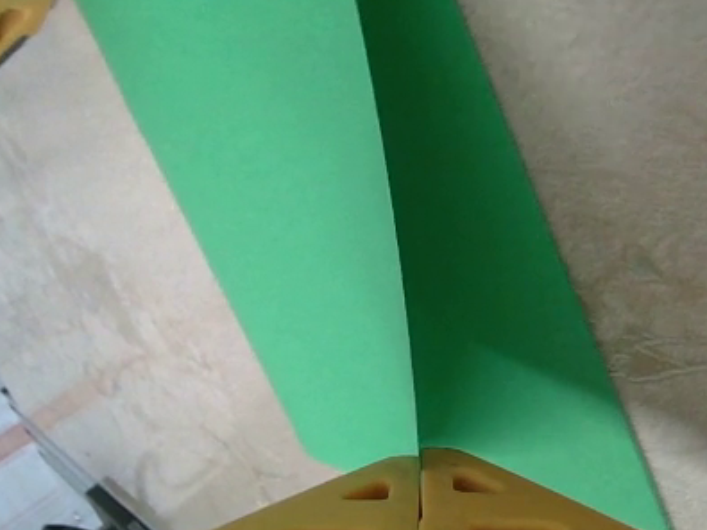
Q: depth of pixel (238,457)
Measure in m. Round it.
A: ~0.24 m
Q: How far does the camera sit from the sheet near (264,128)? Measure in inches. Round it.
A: ~5 in
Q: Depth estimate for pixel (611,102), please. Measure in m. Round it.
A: ~0.07 m
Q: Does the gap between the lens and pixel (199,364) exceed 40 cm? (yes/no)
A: no
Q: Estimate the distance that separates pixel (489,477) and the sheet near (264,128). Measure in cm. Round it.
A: ~7 cm
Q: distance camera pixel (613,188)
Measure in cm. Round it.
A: ~8 cm
